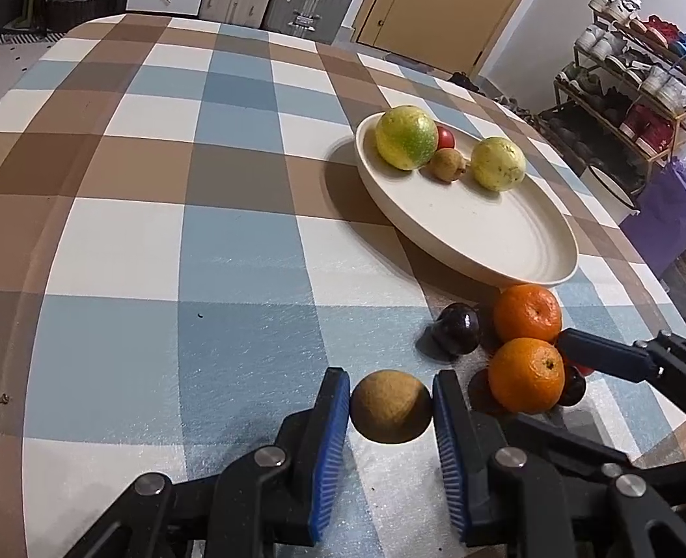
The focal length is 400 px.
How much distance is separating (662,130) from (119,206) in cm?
169.3

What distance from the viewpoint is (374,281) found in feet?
0.71

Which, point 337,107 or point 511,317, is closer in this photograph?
point 511,317

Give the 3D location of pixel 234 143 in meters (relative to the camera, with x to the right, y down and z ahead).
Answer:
(-0.076, -0.092, 0.258)

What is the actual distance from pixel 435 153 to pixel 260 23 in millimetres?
1633

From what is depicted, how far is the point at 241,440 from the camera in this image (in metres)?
0.14

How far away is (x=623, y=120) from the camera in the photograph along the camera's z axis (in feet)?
4.10

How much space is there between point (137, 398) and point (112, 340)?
0.03 m

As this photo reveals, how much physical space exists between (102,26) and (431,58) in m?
2.39

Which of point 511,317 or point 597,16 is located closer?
point 511,317

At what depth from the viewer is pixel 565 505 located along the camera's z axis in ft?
0.19

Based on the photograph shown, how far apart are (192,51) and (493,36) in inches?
100.06

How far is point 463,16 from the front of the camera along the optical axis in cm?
202.9

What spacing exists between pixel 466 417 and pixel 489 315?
15.0 cm

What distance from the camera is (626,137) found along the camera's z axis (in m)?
1.22

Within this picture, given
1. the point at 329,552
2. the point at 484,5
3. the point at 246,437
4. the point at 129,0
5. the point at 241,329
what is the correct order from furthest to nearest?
1. the point at 484,5
2. the point at 129,0
3. the point at 241,329
4. the point at 246,437
5. the point at 329,552

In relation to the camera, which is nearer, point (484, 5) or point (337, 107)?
point (337, 107)

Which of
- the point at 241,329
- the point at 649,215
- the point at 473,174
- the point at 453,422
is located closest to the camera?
the point at 453,422

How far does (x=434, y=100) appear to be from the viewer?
0.47m

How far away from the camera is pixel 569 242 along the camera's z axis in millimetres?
290

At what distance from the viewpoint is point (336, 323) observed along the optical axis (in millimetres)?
190

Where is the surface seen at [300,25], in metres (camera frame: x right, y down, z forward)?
(-0.219, -1.114, 1.510)

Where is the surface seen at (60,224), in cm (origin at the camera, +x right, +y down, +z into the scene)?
(-14.6, -2.7, 16.6)
